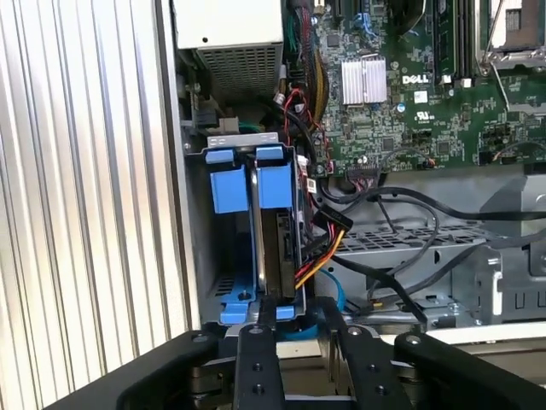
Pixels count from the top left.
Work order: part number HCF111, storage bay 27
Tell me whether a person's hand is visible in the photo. No, none is visible.
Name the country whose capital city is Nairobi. Kenya
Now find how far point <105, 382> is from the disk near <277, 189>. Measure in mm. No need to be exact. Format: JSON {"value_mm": 148}
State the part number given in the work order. The part number is HCF111.
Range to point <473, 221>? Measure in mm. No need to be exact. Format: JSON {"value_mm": 340}
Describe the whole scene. The photo looks down into an open desktop computer with a green circuit board, bundled cables and blue plastic drive holders. A ribbed, light-colored metallic surface fills the left side. Black gripper parts reach in from the bottom edge.
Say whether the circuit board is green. Yes, the circuit board is green.
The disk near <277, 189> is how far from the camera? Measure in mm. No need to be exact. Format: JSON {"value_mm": 214}
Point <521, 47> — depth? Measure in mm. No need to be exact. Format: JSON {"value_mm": 335}
